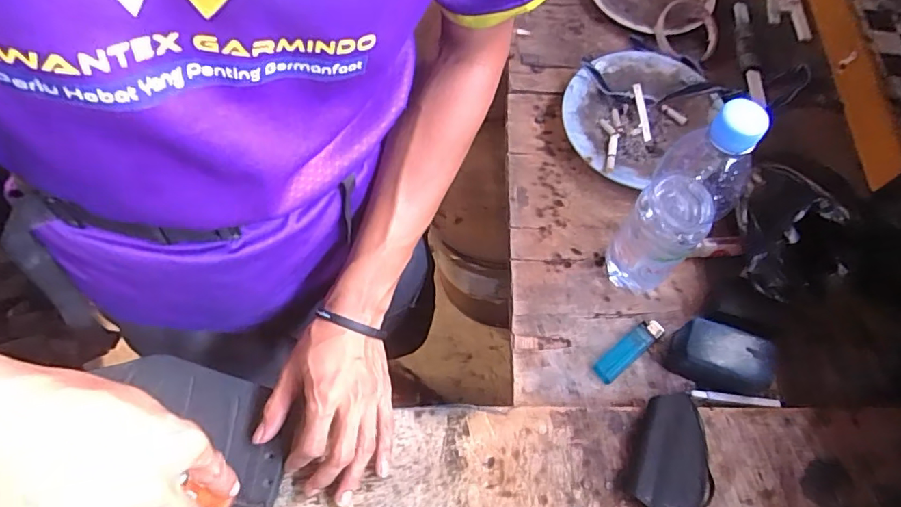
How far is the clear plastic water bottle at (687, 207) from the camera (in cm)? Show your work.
Opposite edges: (749, 98), (628, 290)
Real size ≈ 19.4 cm
Size in the image = √((749 - 628)² + (290 - 98)²) = 227 px
Focal length ≈ 520 px
Distance from the camera = focal length · real size / size in the image = 520 · 19.4 / 227 = 44.4 cm
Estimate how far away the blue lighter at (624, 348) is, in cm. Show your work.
Opposite edges: (597, 377), (658, 322)
Real size ≈ 8.2 cm
Size in the image = √((658 - 597)² + (377 - 322)²) = 82 px
Distance from the camera = focal length · real size / size in the image = 520 · 8.2 / 82 = 52.0 cm
